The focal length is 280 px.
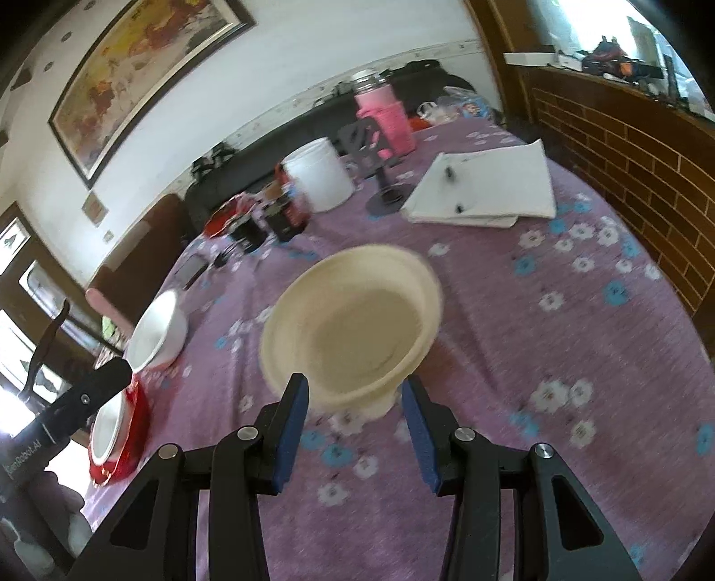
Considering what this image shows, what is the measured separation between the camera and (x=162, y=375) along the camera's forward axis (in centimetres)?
33.9

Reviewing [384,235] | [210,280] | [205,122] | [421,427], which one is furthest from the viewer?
[205,122]

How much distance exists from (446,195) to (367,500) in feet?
1.071

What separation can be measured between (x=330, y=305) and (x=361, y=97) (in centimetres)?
40.0

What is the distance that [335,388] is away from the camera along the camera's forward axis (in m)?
0.211

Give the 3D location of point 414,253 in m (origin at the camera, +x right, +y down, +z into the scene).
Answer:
(0.060, -0.039, 0.282)

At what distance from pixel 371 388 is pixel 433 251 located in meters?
0.171

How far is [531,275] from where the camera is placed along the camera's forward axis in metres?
0.203

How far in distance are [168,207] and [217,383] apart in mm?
1831

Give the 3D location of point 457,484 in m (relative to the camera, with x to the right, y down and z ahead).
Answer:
(0.029, 0.055, 0.060)

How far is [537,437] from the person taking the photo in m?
0.124

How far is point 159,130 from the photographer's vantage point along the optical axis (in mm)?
1285

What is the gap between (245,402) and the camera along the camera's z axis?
239mm

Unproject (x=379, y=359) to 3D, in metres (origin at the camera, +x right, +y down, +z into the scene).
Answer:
(0.018, 0.055, 0.213)

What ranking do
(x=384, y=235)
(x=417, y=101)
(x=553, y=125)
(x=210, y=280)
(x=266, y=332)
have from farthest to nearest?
1. (x=417, y=101)
2. (x=553, y=125)
3. (x=210, y=280)
4. (x=384, y=235)
5. (x=266, y=332)

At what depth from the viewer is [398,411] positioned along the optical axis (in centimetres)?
17.8

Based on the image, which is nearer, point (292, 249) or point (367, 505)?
point (367, 505)

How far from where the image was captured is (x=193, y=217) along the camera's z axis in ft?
4.985

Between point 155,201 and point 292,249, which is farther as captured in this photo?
point 155,201

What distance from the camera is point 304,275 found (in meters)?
0.252

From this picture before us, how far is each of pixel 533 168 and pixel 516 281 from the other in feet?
0.585

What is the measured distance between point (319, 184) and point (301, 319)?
0.829 feet

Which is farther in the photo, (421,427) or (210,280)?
(210,280)
